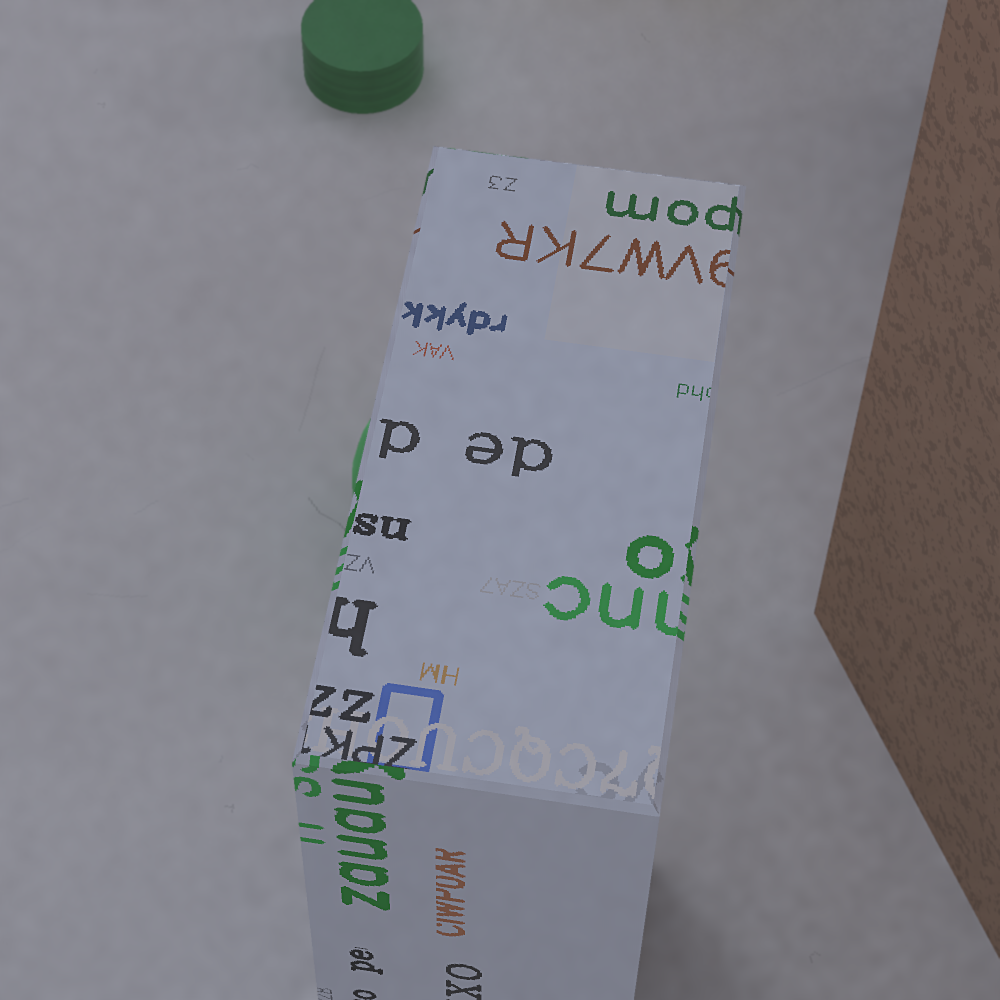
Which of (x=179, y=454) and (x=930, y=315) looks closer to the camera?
(x=930, y=315)

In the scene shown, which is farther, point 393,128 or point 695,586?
point 393,128

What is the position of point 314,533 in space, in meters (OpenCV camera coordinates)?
(-0.035, 0.006, 0.491)

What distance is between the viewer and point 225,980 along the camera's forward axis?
440mm

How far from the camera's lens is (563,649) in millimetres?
269

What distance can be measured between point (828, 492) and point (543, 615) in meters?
0.23

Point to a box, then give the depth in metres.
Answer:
(516, 587), 0.273 metres

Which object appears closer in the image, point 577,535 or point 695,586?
point 577,535

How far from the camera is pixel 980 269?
0.37 m

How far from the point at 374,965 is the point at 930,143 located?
0.15 metres

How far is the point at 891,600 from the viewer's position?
0.44m

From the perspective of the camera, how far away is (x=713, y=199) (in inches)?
11.95

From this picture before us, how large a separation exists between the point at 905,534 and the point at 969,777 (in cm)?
4.3

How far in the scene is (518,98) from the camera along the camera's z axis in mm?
555

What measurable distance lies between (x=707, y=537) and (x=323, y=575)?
7.3 cm

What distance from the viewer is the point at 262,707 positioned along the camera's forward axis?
470 mm

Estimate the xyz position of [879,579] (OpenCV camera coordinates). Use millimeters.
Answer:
(65, 14, 444)

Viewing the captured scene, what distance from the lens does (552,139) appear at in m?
0.55
